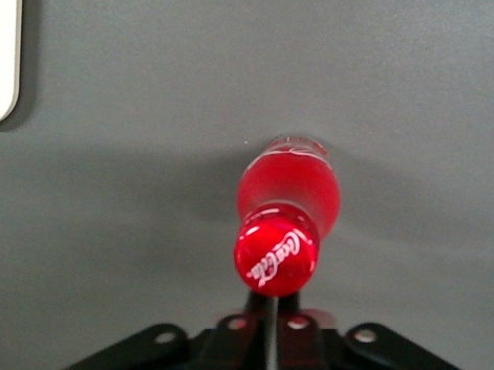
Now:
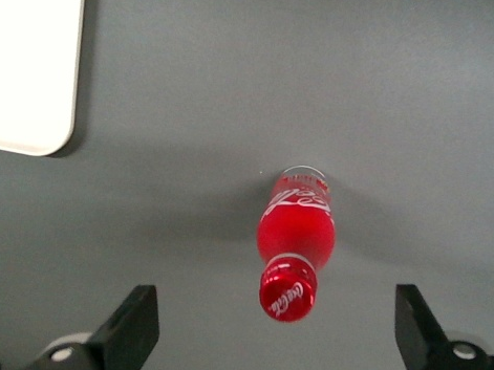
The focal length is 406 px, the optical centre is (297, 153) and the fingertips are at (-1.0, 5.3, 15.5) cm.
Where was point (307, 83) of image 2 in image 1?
[299, 31]
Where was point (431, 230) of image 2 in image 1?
[453, 206]
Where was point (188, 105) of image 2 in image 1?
[156, 63]
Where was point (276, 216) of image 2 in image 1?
[261, 165]
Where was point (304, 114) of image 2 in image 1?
[296, 70]
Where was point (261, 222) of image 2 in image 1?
[243, 176]
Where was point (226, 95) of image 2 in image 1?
[201, 50]
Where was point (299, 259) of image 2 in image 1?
[293, 206]
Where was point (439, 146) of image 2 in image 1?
[460, 104]
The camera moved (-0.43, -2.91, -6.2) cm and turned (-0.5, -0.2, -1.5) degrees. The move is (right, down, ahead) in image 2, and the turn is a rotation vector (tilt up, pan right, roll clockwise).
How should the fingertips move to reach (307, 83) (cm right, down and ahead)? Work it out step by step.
Match in image 1: (299, 31)
Lens distortion: small
Without the rotation = (299, 31) rotated by (0.5, 0.2, 1.5) degrees = (304, 27)
Parallax in y = 27 - 83 = -56 px
Pixels from centre = 27 - 153 = -126 px
Depth = (focal length * move down - pixels from centre * move ahead) / parallax = (406 * (-2.91) - (-126) * (-6.2)) / (-56) = (-1181.46 - 781.2) / (-56) = -1962.66 / (-56) = 35.0 cm
Right of the camera = (x - centre x) * depth / focal length = (307 - 297) * 35.0 / 406 = 0.9 cm
Down from the camera = (y - centre y) * depth / focal length = (83 - 153) * 35.0 / 406 = -6.0 cm
From the fingertips = (right, down, depth) - fingertips = (0.9, -6.0, 35.0) - (-1.0, 5.3, 15.5) = (1.9, -11.3, 19.5) cm
Would the fingertips close on that exact spot? no
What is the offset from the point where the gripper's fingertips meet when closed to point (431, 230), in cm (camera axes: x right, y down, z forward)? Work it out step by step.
Match in image 1: (453, 206)
Lens distortion: small
Without the rotation = (453, 206) rotated by (0.5, 0.2, 1.5) degrees = (453, 207)
Parallax in y = 207 - 230 = -23 px
Pixels from centre = 207 - 153 = 54 px
Depth = (focal length * move down - pixels from centre * move ahead) / parallax = (406 * (-2.91) - 54 * (-6.2)) / (-23) = (-1181.46 - (-334.8)) / (-23) = -846.66 / (-23) = 36.8 cm
Right of the camera = (x - centre x) * depth / focal length = (431 - 297) * 36.8 / 406 = 12.1 cm
Down from the camera = (y - centre y) * depth / focal length = (230 - 153) * 36.8 / 406 = 7.0 cm
From the fingertips = (right, down, depth) - fingertips = (12.1, 7.0, 36.8) - (-1.0, 5.3, 15.5) = (13.1, 1.7, 21.3) cm
Would the fingertips close on that exact spot? no
